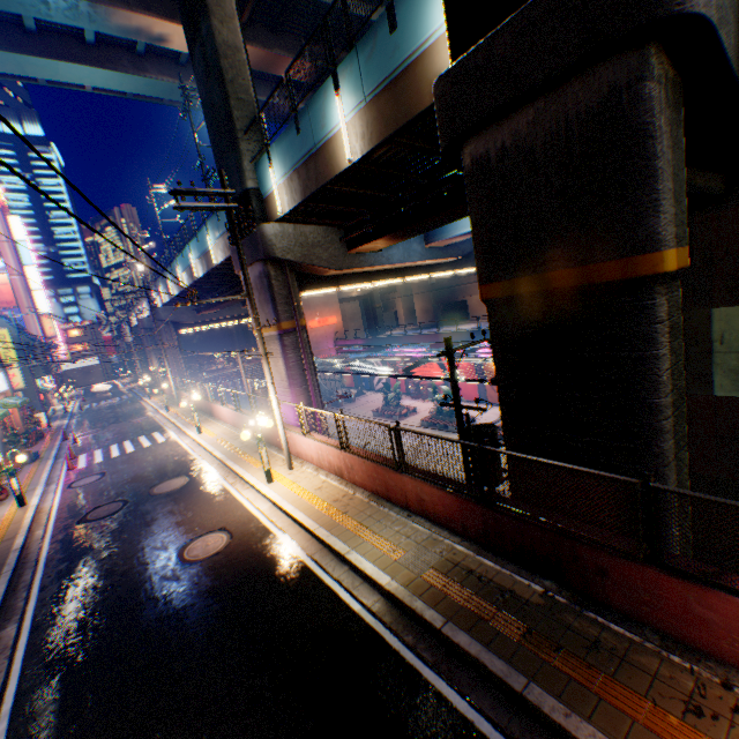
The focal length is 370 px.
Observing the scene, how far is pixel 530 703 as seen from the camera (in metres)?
4.58

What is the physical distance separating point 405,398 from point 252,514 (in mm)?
32714

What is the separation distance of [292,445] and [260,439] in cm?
229

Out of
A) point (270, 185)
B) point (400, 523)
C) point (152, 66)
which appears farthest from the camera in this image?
point (152, 66)

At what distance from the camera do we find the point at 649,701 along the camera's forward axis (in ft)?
14.2

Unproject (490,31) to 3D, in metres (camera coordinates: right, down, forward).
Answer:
(2.09, -5.85, 6.39)

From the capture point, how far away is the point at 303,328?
17328mm

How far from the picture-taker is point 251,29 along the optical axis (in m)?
24.4

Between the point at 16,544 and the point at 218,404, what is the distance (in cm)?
1100

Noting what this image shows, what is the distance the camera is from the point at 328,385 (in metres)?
54.1

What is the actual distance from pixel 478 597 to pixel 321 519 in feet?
14.8

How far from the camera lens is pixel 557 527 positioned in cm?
592

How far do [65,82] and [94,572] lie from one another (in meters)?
31.2

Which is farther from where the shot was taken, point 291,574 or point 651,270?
point 291,574

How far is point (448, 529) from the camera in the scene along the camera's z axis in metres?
8.08

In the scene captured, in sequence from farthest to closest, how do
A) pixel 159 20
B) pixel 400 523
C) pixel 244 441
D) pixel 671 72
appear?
pixel 159 20 > pixel 244 441 > pixel 400 523 > pixel 671 72

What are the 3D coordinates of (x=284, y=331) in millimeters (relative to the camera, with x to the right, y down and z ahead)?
(-3854, -1704, 16781)

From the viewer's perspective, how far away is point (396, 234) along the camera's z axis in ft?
51.7

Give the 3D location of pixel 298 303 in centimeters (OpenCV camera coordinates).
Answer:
(-328, -307, 1706)

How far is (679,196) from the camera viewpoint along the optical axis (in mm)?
5781

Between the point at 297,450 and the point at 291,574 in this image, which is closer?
the point at 291,574

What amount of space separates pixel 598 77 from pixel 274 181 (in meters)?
12.3
